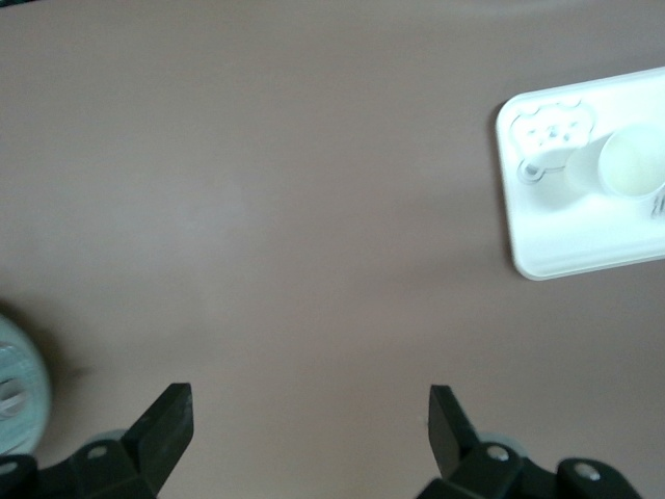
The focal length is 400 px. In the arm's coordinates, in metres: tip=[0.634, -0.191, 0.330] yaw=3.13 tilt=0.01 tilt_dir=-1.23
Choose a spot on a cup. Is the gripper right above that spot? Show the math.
Cup: at (599, 165)
Spot straight below the gripper: (328, 281)
Gap right in the image ≈ 0.307 m
Gap up in the image ≈ 0.132 m
Image right, in the arm's axes = (cos(yaw), sin(yaw)) = (cos(3.13), sin(3.13)) = (-1.000, 0.012)
Image up, in the arm's axes = (-sin(yaw), cos(yaw)) = (-0.012, -1.000)
Move = gap right × image right + gap up × image up = 0.307 × (-1.000, 0.012) + 0.132 × (-0.012, -1.000) = (-0.309, -0.128) m
New position = tip + move = (0.634, -0.191) + (-0.309, -0.128) = (0.325, -0.319) m
Length of the move = √((-0.309)² + (-0.128)²) = 0.334 m
Lined up (within 0.02 m)? 0.334 ≥ 0.02, so no
